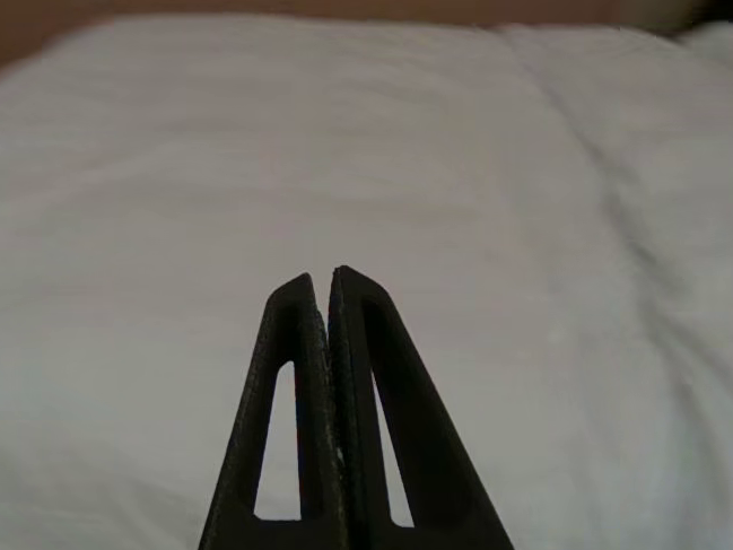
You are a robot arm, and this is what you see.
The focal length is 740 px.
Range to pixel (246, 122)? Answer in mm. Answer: It's roughly 1253 mm from the lens.
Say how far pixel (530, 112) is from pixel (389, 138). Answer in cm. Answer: Just about 32.4 cm.
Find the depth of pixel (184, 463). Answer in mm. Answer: It's about 595 mm away.
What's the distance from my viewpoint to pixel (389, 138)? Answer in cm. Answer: 123.3 cm, roughly.
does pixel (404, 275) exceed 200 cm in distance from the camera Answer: no
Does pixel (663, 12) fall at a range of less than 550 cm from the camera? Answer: yes
